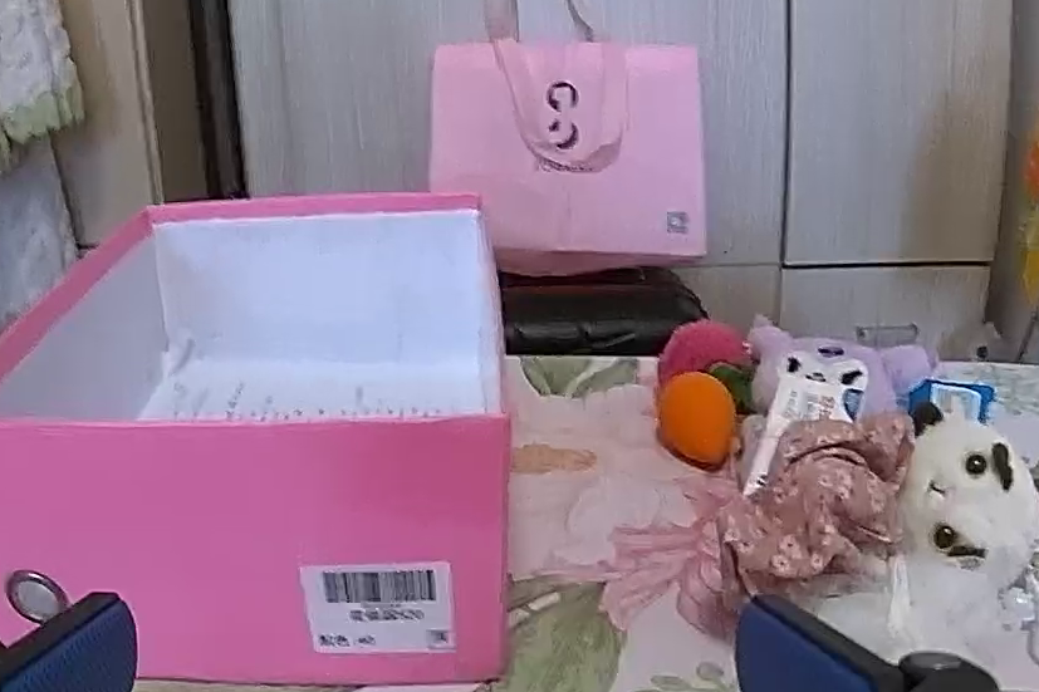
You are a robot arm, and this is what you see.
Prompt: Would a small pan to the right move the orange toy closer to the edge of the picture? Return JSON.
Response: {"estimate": "no"}

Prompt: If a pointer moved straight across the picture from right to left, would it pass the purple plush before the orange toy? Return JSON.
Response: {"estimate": "yes"}

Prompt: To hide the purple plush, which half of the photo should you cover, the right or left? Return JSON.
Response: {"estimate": "right"}

